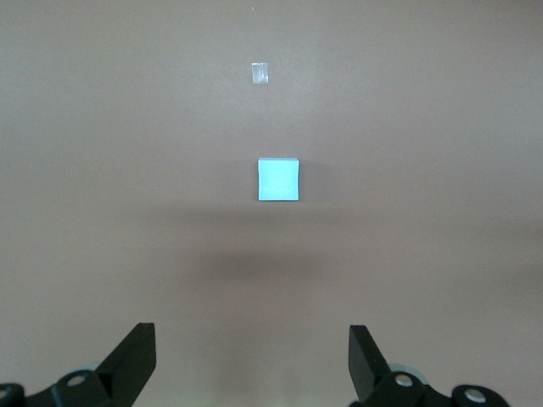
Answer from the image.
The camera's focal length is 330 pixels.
Q: Which is further into the scene, the spot at x=181, y=354 or the spot at x=198, y=113? Tell me briefly.
A: Looks like the spot at x=181, y=354.
Q: Tell me the distance from the viewpoint to the table at x=252, y=361. [inches] Tell me briefly.
A: About 24.2 in from the camera.
Q: Give the depth of the spot at x=14, y=374 relative to the camera. [inches] Tell me briefly.
A: Maybe 23.9 in.
Q: At what distance from the camera does the spot at x=44, y=213 appear in inches? Tell me briefly.
A: Approximately 21.4 in.
